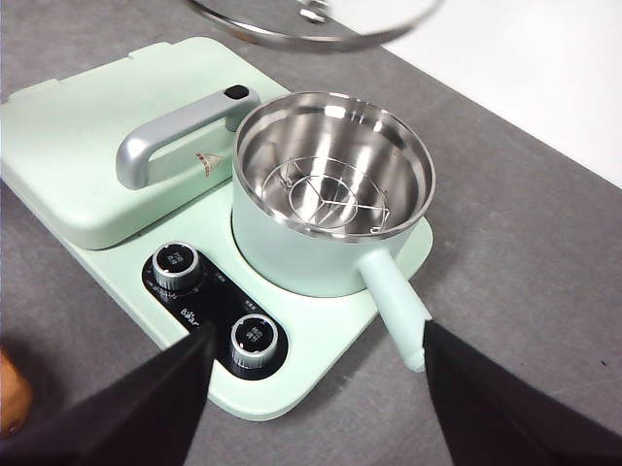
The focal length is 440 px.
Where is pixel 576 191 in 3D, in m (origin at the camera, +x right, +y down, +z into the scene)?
(0.346, -0.053, 0.592)

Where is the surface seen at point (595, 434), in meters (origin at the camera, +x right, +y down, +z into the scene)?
(0.044, 0.033, 0.070)

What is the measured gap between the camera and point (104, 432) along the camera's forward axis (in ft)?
0.236

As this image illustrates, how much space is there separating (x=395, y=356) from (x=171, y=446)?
328 millimetres

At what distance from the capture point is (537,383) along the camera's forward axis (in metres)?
0.408

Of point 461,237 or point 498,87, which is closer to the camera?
point 461,237

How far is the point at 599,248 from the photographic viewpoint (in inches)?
21.02

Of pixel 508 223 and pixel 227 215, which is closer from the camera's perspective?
pixel 227 215

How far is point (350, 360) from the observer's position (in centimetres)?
38.9

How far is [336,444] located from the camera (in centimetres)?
34.5

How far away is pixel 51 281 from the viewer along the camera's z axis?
38.3cm

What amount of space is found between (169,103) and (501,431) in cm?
41.2

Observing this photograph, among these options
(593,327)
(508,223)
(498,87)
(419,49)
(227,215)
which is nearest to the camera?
(227,215)

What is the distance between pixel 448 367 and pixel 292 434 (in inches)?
10.96

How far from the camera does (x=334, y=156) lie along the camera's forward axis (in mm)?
393

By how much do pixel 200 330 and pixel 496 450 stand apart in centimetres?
7.4

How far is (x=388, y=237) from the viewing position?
12.02 inches
